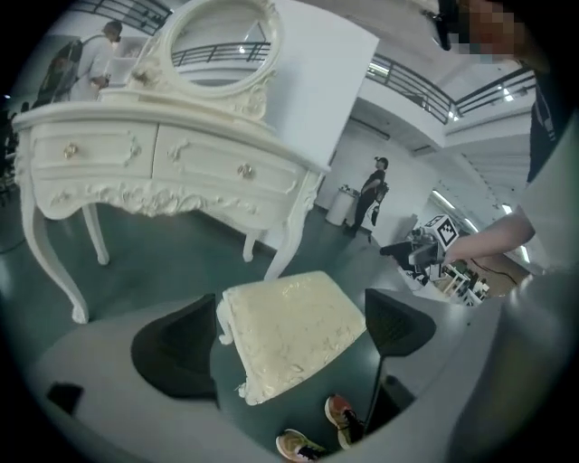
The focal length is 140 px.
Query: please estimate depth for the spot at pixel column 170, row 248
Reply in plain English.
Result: The spot at pixel column 170, row 248 is at a depth of 0.78m.
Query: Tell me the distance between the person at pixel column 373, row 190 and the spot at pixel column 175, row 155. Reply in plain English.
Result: From the person at pixel column 373, row 190 to the spot at pixel column 175, row 155 it is 2.74m.
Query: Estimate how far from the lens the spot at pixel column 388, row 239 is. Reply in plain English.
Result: From the viewpoint of this photo, the spot at pixel column 388, row 239 is 3.50m away.
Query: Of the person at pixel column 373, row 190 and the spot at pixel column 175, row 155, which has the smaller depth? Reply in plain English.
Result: Of the two, the person at pixel column 373, row 190 and the spot at pixel column 175, row 155, the one nearest the camera is the spot at pixel column 175, row 155.
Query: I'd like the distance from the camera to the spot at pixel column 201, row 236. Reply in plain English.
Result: The camera's distance to the spot at pixel column 201, row 236 comes out to 1.02m.
